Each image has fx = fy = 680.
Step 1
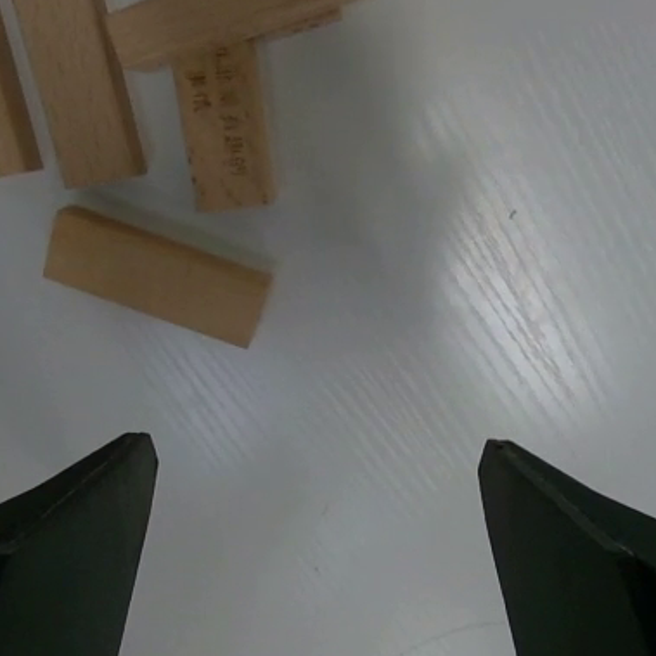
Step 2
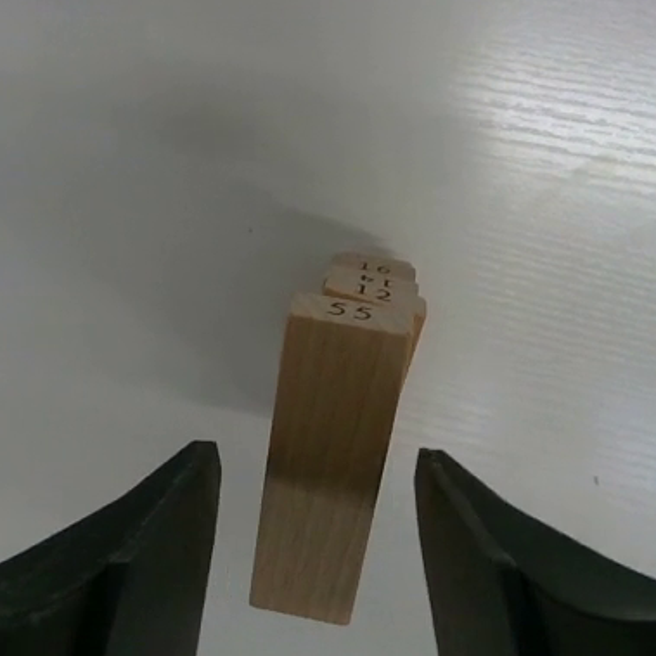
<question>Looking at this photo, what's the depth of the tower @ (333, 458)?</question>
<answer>about 142mm</answer>
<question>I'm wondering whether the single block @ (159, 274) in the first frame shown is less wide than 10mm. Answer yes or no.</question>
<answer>no</answer>
